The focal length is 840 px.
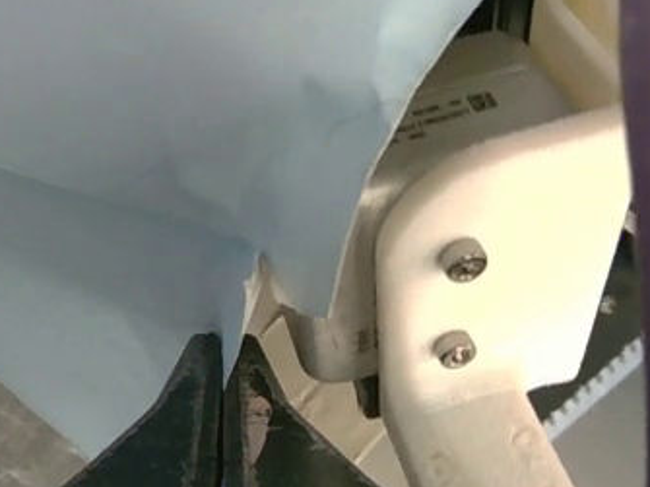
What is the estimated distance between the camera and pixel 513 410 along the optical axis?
0.123 m

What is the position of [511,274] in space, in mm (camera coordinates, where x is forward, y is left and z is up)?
(113, -24, -4)

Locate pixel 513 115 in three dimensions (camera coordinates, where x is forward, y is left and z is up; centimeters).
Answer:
(11.4, -2.4, 1.7)

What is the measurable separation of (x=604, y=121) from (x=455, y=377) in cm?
4.0

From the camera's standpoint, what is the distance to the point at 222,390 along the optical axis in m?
0.113

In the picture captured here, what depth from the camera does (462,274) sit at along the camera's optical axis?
110mm

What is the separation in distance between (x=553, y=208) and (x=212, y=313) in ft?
0.208

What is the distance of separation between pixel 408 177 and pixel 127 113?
58 mm

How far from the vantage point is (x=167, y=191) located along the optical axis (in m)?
0.145

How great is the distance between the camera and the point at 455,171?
0.105m

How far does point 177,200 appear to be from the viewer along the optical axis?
0.474ft

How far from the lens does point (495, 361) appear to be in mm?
121

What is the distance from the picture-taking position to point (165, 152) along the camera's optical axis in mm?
141

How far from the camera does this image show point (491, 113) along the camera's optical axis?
0.115 metres

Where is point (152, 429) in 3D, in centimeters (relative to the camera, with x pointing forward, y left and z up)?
(9.6, 2.0, -2.2)
